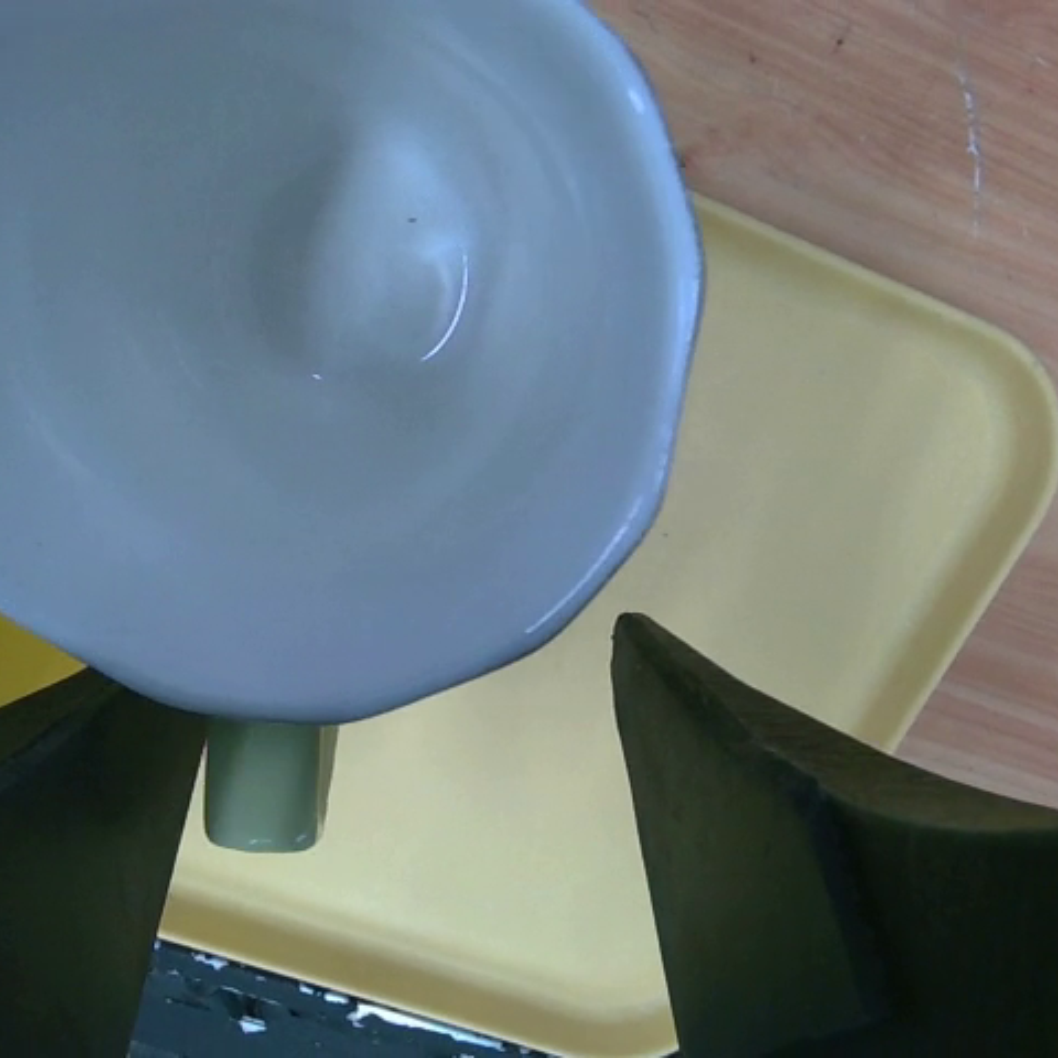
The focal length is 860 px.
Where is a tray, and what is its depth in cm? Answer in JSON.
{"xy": [869, 457], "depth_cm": 19.9}
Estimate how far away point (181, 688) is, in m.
0.091
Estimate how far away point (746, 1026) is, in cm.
8.7
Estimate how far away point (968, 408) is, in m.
0.195
